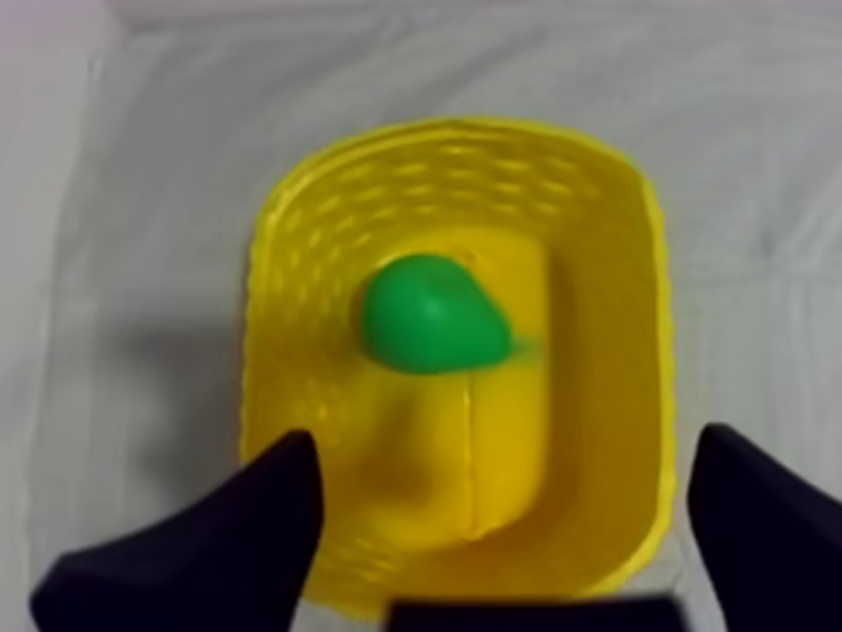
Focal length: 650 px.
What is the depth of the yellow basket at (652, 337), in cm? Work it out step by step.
Physical size ≈ 19.2 cm
Edges: (242, 373), (673, 364)
Apparent size = √((673 − 242)² + (373 − 364)²) = 431 px
Depth = focal length × physical size ÷ apparent size = 650 × 19.2 ÷ 431 = 29.0 cm
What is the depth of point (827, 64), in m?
0.434
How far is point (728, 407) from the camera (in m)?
0.381
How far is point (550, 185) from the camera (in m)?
0.352
